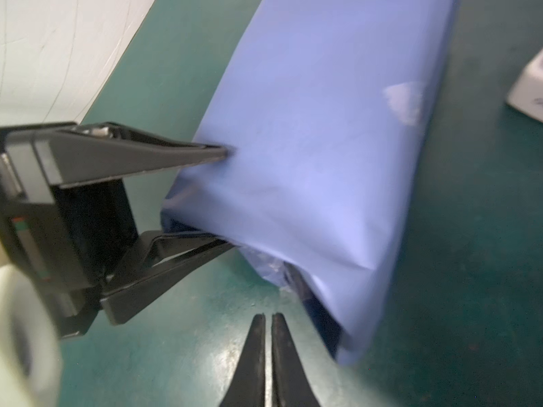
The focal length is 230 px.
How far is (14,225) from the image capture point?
0.310 feet

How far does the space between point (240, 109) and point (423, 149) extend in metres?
0.129

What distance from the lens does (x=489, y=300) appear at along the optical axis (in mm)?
124

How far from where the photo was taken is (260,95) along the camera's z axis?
0.139 m

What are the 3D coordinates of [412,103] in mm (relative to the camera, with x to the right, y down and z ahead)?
(62, -41, 100)

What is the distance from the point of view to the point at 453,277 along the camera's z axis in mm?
133

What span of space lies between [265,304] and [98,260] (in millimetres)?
113

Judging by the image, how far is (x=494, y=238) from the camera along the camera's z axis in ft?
0.428

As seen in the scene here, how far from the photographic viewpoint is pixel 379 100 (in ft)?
0.339

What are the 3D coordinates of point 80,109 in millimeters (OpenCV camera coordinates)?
(-447, -207, 518)

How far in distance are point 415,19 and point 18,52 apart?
66.7 centimetres

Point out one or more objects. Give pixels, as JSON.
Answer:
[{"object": "gift box", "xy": [321, 316]}]

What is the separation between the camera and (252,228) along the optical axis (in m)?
0.108

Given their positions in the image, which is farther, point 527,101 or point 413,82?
point 527,101

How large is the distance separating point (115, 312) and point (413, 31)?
19.9 cm

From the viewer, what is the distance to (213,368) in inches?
7.03

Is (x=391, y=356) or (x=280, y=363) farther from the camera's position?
(x=391, y=356)

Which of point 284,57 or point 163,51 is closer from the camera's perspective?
point 284,57
